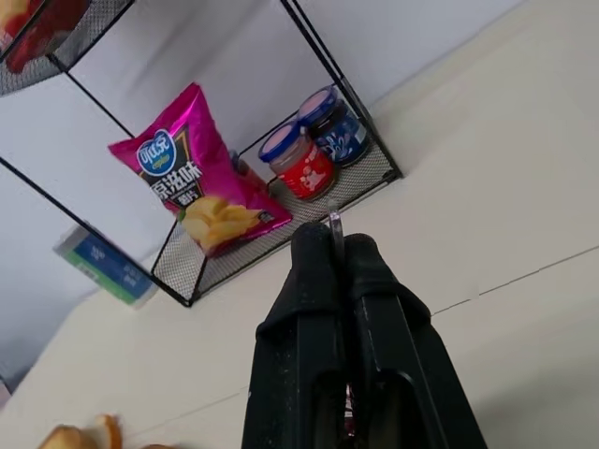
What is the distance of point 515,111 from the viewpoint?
1.008 ft

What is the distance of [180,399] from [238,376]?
71 millimetres

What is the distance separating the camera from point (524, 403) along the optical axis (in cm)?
16.1

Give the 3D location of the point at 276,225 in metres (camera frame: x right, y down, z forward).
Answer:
(-0.022, 0.000, 0.440)

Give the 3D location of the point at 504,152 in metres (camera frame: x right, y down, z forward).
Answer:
(0.161, -0.057, 0.281)

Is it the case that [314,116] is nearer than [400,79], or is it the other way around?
[314,116]

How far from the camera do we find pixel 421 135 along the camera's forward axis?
379 mm

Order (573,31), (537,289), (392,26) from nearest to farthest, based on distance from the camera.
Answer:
(537,289) → (573,31) → (392,26)

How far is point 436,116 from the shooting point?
15.23 inches

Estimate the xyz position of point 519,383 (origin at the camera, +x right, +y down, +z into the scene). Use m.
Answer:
(0.103, 0.073, 0.168)

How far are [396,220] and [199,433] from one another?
0.752ft

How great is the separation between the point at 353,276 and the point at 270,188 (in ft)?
1.520

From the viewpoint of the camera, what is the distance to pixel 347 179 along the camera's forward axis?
0.414m

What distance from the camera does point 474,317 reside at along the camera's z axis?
0.670ft

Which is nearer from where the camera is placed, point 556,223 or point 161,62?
point 556,223

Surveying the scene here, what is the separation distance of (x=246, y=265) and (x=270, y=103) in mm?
245

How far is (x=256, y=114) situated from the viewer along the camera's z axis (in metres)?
0.534

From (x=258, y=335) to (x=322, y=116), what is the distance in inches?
14.05

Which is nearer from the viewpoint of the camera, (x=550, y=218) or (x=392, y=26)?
(x=550, y=218)

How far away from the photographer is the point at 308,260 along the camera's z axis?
0.078 metres

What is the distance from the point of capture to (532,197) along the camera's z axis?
0.772ft

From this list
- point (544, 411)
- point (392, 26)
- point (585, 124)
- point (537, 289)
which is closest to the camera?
point (544, 411)

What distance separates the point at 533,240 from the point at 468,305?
0.054 m
